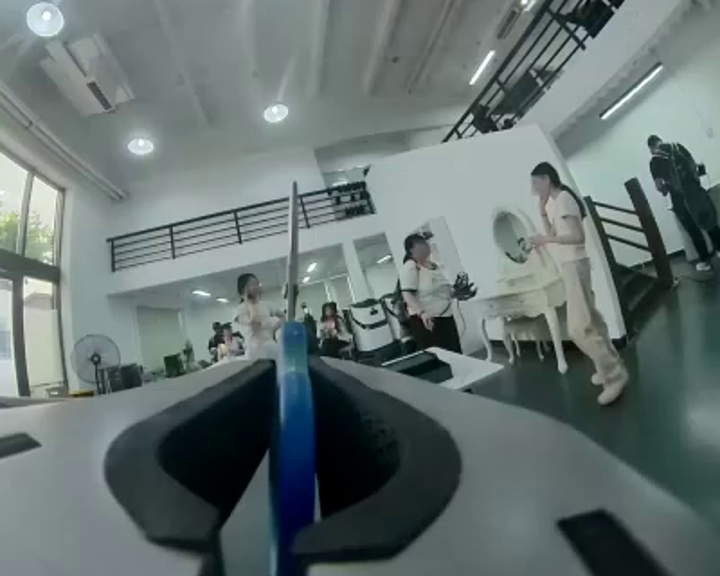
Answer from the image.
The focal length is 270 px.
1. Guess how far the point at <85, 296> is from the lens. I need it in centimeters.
The camera is 347.0 centimeters from the point at <85, 296>.
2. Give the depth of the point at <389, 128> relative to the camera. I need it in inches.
Looks like 248.2 inches.
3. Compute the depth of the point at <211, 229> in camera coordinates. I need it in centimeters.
It's 502.6 centimeters away.
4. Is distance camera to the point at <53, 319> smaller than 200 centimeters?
No.
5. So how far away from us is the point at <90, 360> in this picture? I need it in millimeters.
Somewhere near 2974 millimeters.
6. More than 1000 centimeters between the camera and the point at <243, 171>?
No.
